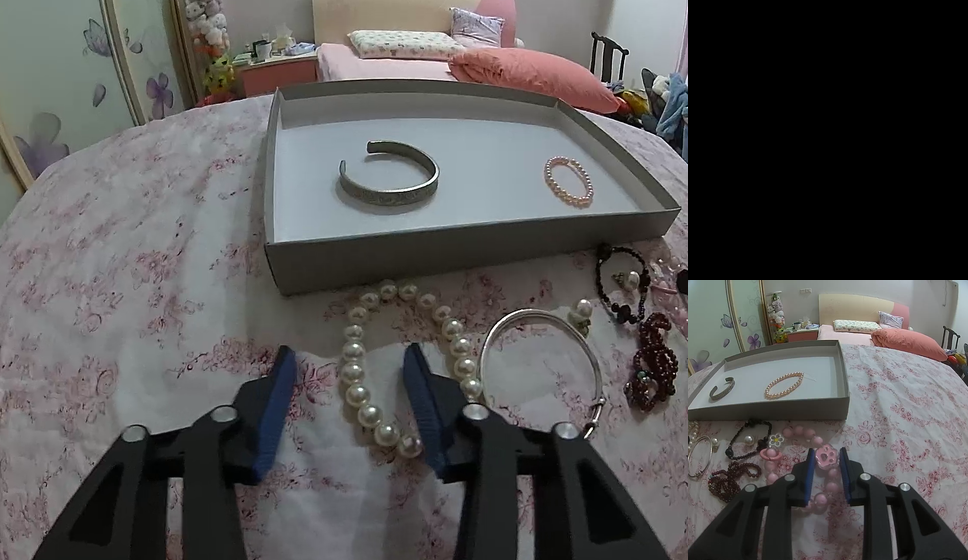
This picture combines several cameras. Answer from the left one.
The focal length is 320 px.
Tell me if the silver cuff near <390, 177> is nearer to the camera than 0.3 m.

yes

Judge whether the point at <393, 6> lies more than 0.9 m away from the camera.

yes

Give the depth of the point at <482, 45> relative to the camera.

I'd say 148.9 cm.

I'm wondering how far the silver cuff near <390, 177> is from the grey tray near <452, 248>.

Somewhere around 8.7 cm.

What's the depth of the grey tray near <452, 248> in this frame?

It's roughly 13.8 cm from the lens.

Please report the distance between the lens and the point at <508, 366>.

Roughly 12.3 cm.

